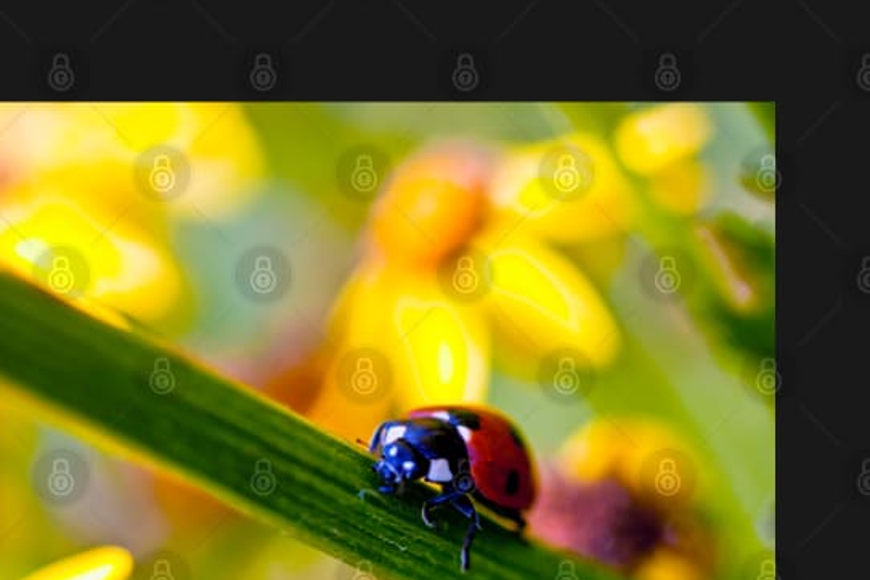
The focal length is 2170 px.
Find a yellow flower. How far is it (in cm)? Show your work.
Pixel: (471, 278)
Endpoints: (313, 416), (612, 159)
Span in the image = √((612 - 313)² + (416 - 159)²) = 394 px
Physical span ≈ 2.0 cm
Distance = focal length × physical span / span in the image = 2170 × 2.0 / 394 = 11.0 cm
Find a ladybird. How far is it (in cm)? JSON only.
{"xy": [458, 463], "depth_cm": 9.8}
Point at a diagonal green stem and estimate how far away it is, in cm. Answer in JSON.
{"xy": [300, 469], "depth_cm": 7.9}
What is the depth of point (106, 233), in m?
0.109
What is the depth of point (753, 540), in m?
0.102
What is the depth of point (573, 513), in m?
0.105
